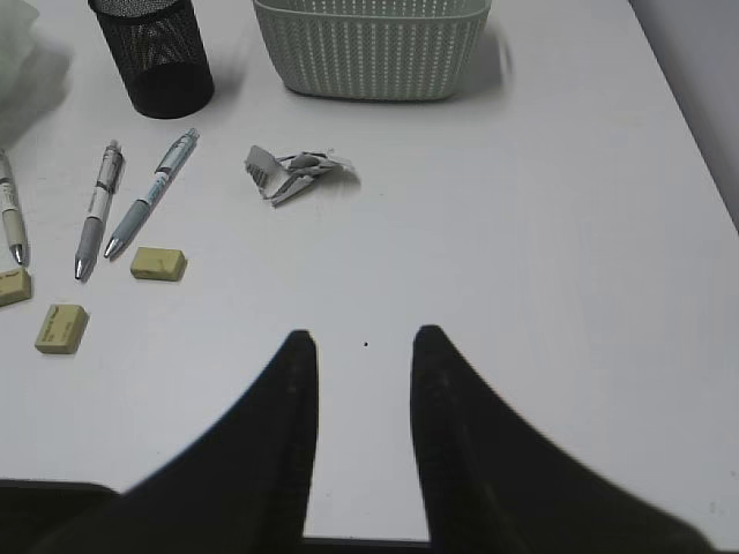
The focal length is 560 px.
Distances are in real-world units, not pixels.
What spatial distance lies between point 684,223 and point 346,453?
303 mm

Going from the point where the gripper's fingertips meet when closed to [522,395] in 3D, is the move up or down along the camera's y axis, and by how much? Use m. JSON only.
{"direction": "down", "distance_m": 0.060}

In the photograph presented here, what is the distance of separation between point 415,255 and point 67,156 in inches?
12.23

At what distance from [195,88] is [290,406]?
48.2cm

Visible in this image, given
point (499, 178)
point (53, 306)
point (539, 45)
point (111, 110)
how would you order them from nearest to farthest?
point (53, 306) → point (499, 178) → point (111, 110) → point (539, 45)

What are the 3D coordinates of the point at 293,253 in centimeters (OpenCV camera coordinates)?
(-5.8, -0.2, 41.8)

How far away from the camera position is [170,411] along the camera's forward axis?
13.57 inches

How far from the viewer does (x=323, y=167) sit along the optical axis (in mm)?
456

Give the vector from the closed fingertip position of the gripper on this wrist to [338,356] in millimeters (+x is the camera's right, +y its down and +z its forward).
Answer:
(-20, 39, 244)

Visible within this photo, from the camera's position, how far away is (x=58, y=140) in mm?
499

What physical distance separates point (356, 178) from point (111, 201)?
196 millimetres

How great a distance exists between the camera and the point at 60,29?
608 mm

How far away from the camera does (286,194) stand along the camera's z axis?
44.9 centimetres

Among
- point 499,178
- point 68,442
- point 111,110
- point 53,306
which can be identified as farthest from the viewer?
point 111,110

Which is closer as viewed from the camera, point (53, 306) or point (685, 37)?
point (53, 306)

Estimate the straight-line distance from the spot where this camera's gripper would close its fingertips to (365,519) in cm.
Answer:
21.9

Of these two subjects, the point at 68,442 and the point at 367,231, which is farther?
the point at 367,231

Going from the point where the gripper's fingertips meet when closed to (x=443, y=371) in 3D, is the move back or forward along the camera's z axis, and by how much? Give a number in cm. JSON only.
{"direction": "back", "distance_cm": 2.3}

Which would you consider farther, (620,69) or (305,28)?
(620,69)

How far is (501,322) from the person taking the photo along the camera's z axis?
0.38 meters

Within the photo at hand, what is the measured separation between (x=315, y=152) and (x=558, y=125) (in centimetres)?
21.9

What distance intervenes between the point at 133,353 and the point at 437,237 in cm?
22.5

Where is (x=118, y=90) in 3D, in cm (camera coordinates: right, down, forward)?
(-24.0, -15.7, 54.1)

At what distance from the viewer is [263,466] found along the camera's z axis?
0.07m

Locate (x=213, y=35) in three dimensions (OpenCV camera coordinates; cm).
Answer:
(-16.7, -23.2, 59.9)

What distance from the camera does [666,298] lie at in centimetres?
39.0

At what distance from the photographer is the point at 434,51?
1.559 ft
